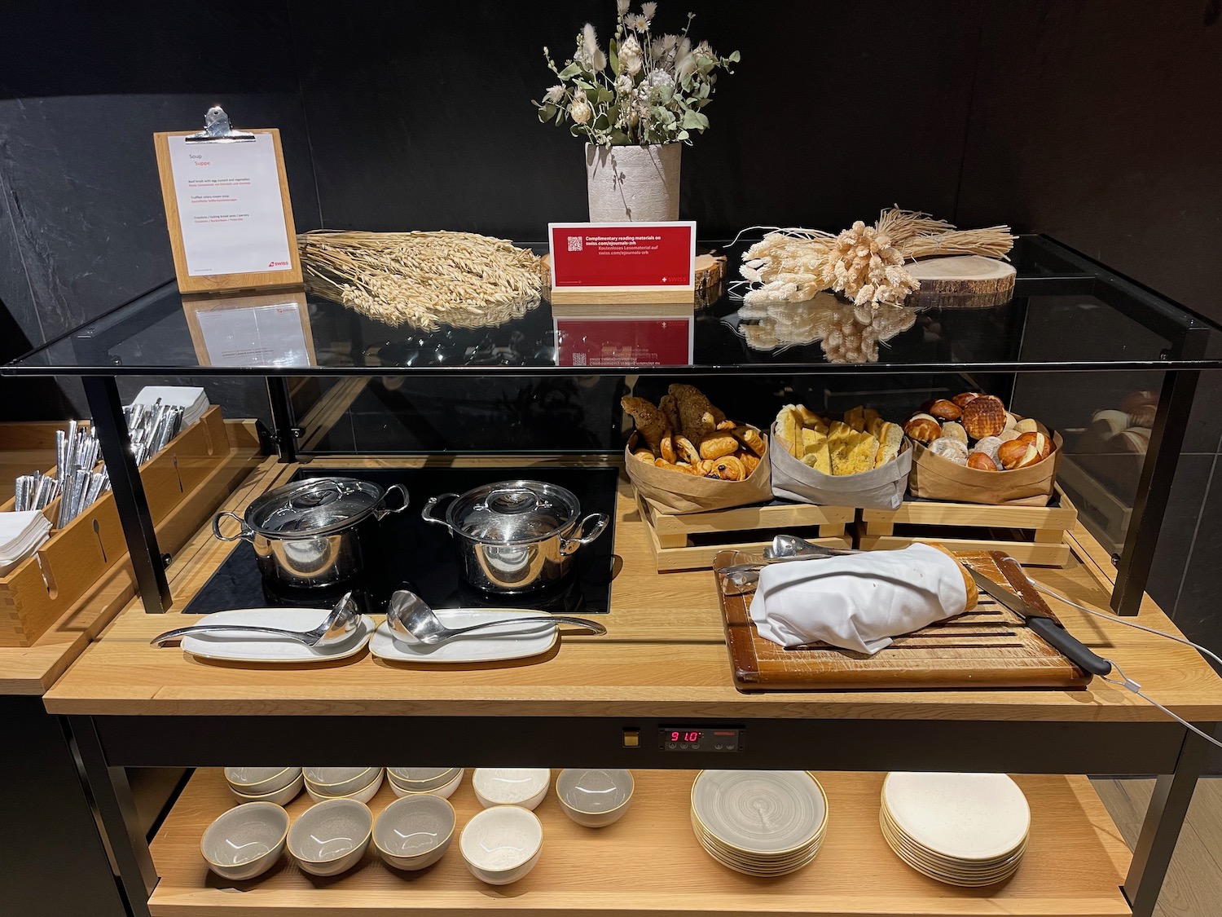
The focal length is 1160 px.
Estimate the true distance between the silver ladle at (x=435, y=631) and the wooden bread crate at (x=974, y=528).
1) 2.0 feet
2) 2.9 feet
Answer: 2
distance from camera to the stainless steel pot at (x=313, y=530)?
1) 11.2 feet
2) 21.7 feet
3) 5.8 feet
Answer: 3
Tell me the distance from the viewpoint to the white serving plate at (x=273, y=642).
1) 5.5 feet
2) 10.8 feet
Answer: 1
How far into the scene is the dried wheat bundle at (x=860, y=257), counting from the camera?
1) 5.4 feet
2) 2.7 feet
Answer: 1
